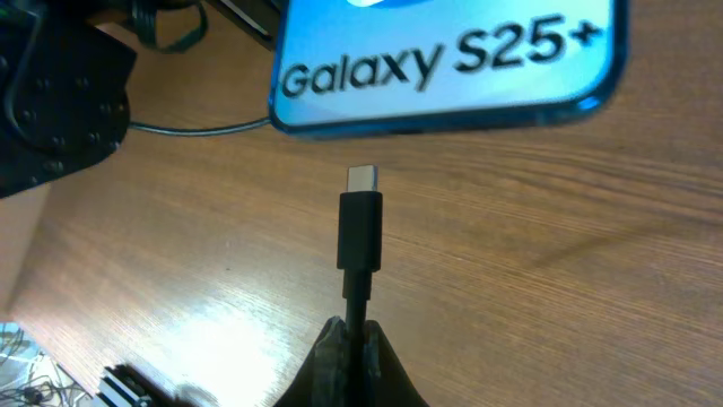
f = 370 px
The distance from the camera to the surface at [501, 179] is 12.0 in.
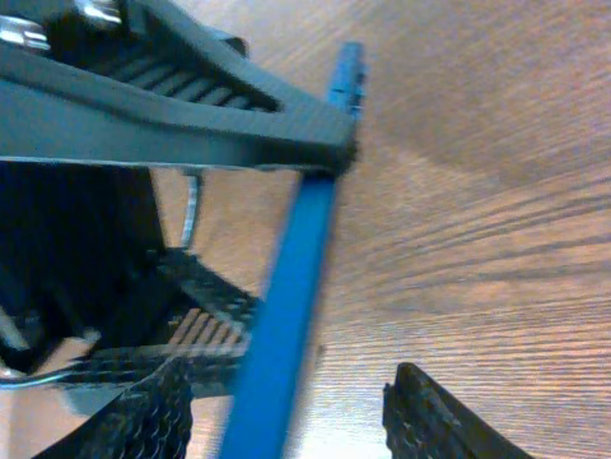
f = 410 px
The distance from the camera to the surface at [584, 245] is 6.0 in.
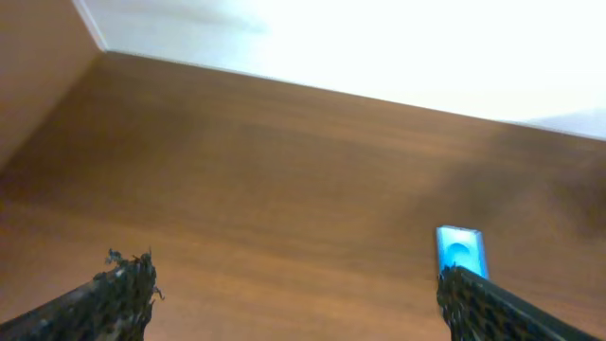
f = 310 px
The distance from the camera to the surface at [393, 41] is 24.1 in.
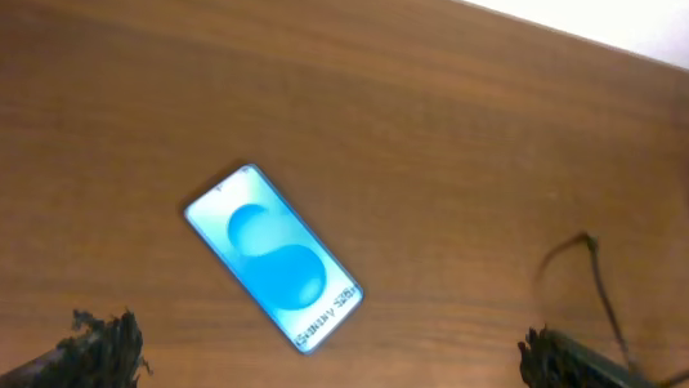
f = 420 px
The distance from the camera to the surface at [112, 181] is 13.4 in.
